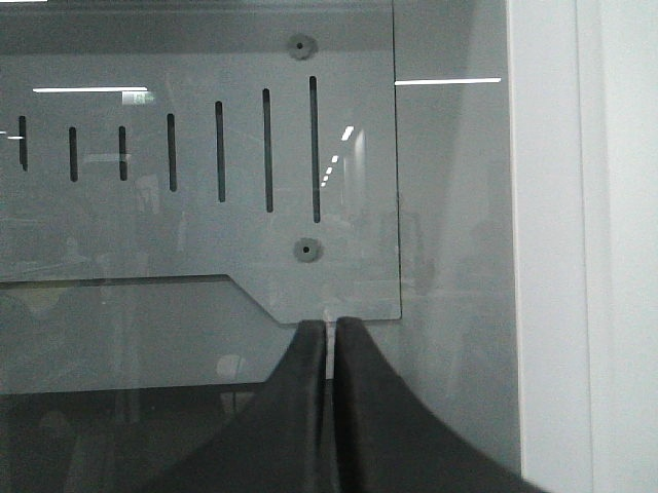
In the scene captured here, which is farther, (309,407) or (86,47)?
(86,47)

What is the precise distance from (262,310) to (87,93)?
55.0 cm

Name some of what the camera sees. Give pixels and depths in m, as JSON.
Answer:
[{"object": "white frame post", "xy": [576, 247], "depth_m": 0.325}]

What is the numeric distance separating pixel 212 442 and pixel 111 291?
1.044 metres

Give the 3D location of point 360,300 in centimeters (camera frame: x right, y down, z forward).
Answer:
(6.4, 14.5, 105.3)

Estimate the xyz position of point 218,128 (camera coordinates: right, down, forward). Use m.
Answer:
(-0.224, -0.206, 1.022)

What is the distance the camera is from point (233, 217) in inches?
40.22

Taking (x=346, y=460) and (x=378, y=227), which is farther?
(x=378, y=227)

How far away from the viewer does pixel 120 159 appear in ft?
3.293

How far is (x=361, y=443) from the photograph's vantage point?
0.071m

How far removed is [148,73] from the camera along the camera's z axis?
100.9 cm

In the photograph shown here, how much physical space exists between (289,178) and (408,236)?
0.270 metres

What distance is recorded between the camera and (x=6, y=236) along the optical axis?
98.2cm

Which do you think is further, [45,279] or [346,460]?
[45,279]

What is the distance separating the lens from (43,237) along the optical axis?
989 millimetres

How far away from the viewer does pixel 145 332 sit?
40.63 inches

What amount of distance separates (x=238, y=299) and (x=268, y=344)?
0.115 meters

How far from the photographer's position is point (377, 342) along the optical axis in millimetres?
1030
